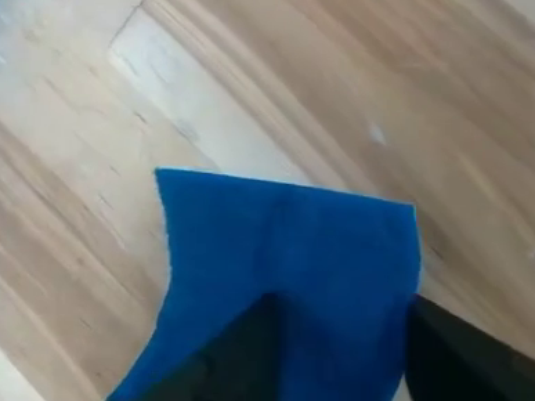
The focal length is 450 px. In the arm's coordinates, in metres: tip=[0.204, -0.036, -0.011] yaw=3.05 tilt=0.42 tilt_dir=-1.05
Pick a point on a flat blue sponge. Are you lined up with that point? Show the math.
Flat blue sponge: pixel (295, 315)
Where the gripper would land: (346, 308)
Gap right in the image ≈ -0.010 m
Gap up in the image ≈ 0.000 m
Image right, in the arm's axes = (cos(yaw), sin(yaw)) = (cos(3.05), sin(3.05)) = (-0.996, 0.091)
Image up, in the arm's axes = (-sin(yaw), cos(yaw)) = (-0.091, -0.996)
Move = gap right · image right + gap up · image up = -0.010 · (-0.996, 0.091) + 0.000 · (-0.091, -0.996) = (0.010, -0.001) m
Goal = tip + move = (0.204, -0.036) + (0.010, -0.001) = (0.214, -0.037) m
Length of the move = √(0.010² + (-0.001)²) = 0.010 m
Lined up (within 0.02 m)? 0.010 < 0.02, so yes
